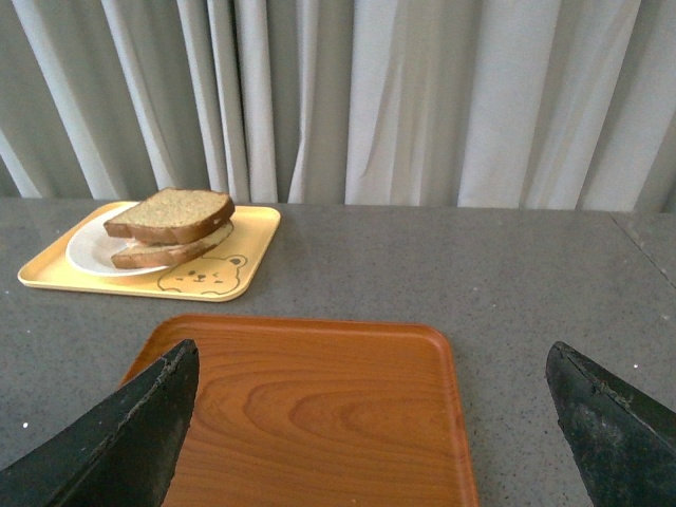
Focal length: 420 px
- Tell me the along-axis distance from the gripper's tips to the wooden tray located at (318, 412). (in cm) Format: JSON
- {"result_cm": 17.4}
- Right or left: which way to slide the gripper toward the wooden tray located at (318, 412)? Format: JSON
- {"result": "left"}
